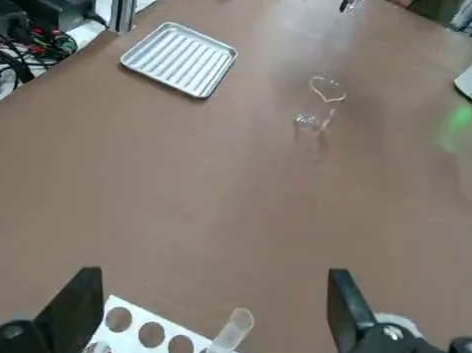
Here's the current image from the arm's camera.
By how much should the gripper move forward to bring its tips level with the test tube at column 239, row 323?

5.4 inches

side-to-side offset of the test tube at column 239, row 323 from fingertips

right 0.3 inches

